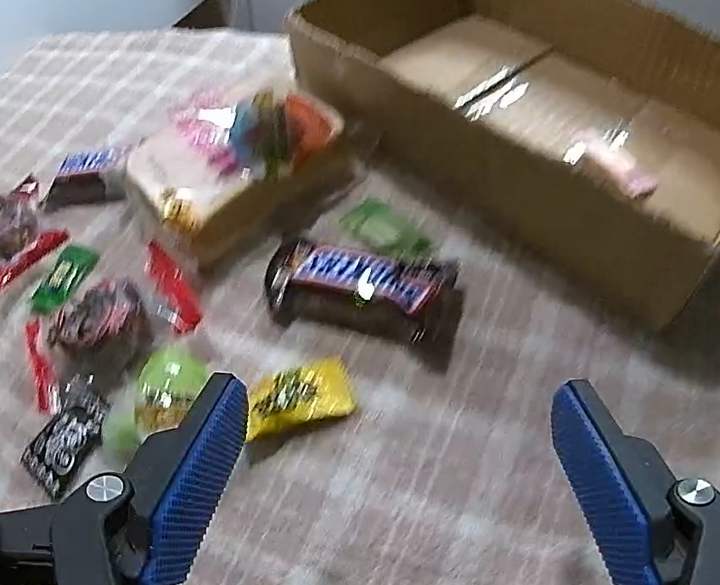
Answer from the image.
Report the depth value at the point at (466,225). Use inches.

9.7 in

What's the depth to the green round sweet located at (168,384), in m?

0.187 m

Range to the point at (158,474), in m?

0.082 m

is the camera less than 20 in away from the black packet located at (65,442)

Yes

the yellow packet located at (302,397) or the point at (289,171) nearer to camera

The yellow packet located at (302,397)

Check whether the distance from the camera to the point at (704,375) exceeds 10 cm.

Yes

